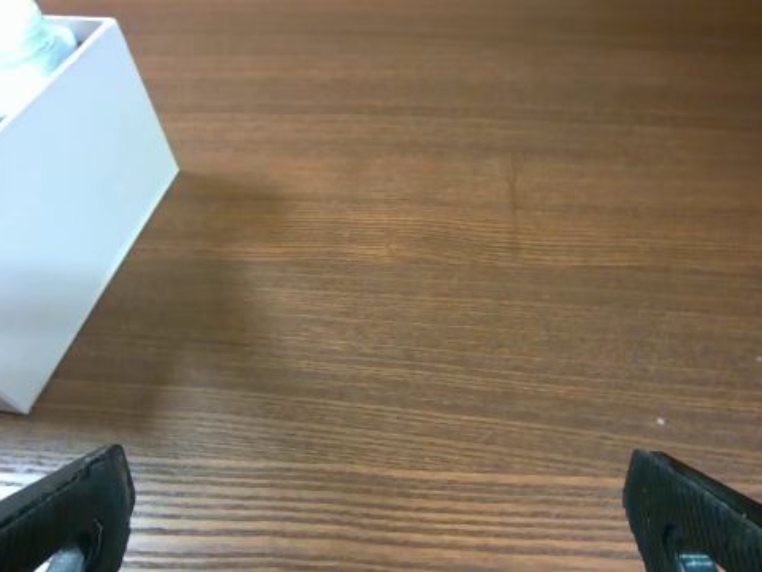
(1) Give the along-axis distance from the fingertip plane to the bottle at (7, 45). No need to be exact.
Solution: 18 cm.
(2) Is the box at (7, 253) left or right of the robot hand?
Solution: Left.
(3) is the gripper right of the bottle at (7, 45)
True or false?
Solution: True.
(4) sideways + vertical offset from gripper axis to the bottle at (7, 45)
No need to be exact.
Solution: 18 cm to the left, 7 cm up.
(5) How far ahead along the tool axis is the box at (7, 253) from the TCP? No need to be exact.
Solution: 13 cm.
